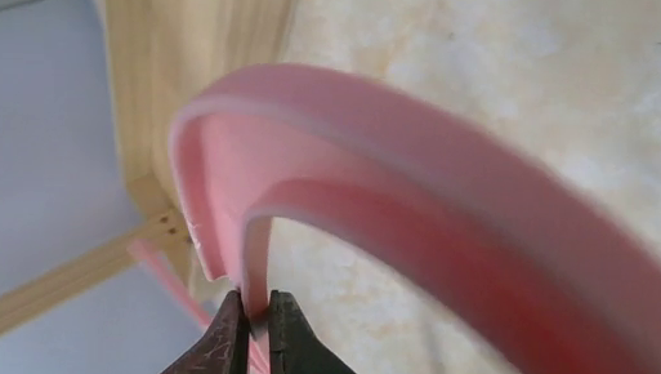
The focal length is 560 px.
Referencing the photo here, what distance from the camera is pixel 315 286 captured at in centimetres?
53.8

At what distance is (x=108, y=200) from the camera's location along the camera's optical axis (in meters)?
0.835

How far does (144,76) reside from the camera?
2.220 feet

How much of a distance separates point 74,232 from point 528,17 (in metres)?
0.739

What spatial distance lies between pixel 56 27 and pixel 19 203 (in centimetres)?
26.4

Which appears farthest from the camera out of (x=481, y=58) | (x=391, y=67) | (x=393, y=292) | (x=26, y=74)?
(x=26, y=74)

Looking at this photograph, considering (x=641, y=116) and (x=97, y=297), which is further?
(x=97, y=297)

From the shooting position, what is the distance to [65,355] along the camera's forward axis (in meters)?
0.795

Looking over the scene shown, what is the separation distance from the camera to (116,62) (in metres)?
0.638

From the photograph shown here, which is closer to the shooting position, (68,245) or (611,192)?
(611,192)

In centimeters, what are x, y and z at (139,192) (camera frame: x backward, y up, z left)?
(-83.7, -0.9, 29.4)

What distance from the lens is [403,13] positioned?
31.2 cm

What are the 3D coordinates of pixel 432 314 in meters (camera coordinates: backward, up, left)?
(-0.396, -0.090, -0.071)

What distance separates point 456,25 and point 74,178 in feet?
2.264

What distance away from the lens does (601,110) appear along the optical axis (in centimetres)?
24.3

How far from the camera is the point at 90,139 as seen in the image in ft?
2.703

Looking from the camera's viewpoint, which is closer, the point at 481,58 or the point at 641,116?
the point at 641,116

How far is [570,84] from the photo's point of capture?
9.83 inches

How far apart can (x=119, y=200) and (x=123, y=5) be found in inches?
14.03

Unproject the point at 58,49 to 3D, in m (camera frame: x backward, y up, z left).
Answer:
(-0.803, 0.203, 0.403)

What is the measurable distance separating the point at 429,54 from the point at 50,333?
0.730 metres

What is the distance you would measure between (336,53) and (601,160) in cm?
18.2

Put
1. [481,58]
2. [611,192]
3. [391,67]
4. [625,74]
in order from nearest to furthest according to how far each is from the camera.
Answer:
[625,74] < [611,192] < [481,58] < [391,67]
